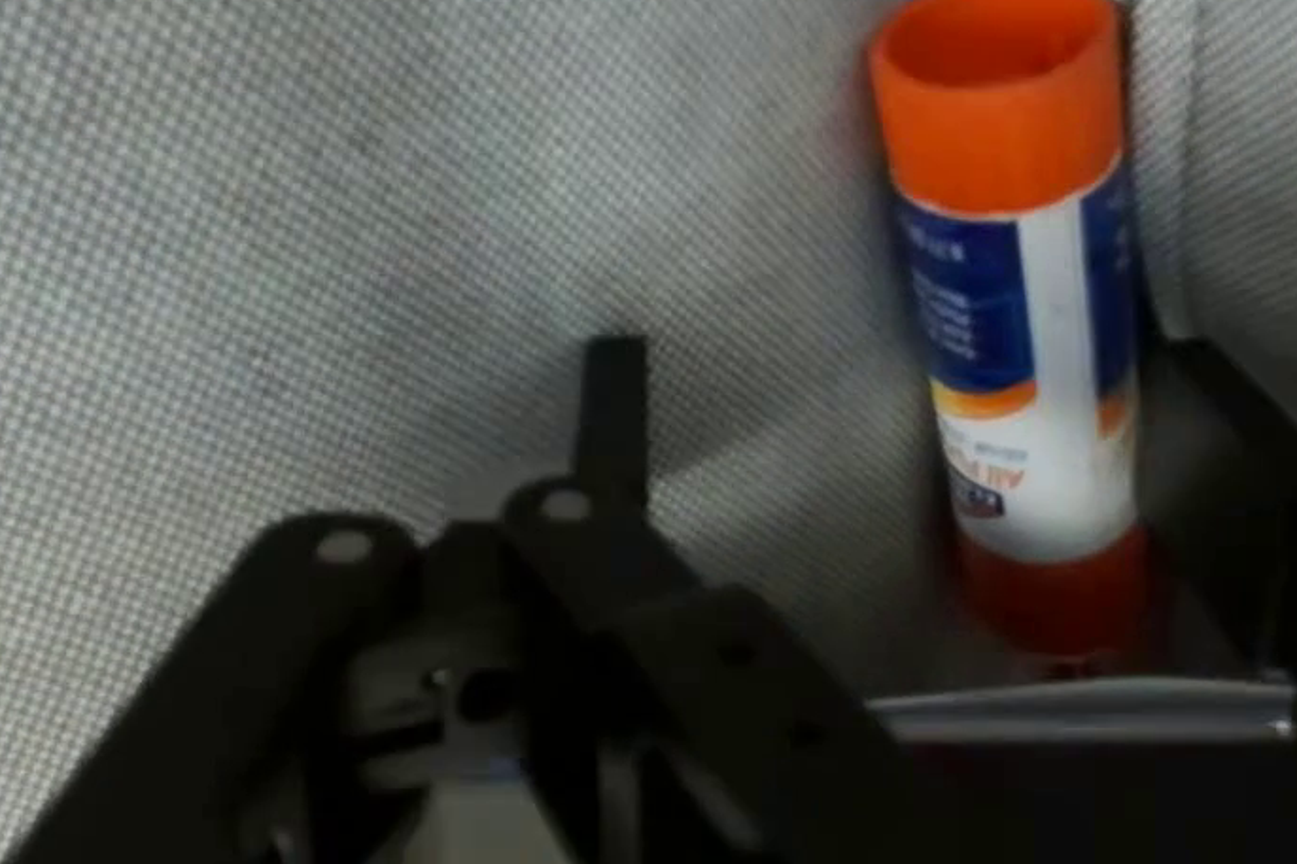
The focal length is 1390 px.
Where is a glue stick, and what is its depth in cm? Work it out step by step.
Pixel: (1018, 299)
Edges: (917, 326), (1143, 308)
Span in pixels = √((1143 - 917)² + (326 - 308)²) = 227 px
Real span ≈ 2.8 cm
Distance from the camera = focal length × real span / span in pixels = 1390 × 2.8 / 227 = 17.1 cm
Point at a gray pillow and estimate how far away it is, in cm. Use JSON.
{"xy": [95, 144], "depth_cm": 11.7}
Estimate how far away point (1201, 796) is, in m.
0.090
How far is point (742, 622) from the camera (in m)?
0.098
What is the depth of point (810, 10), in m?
0.150
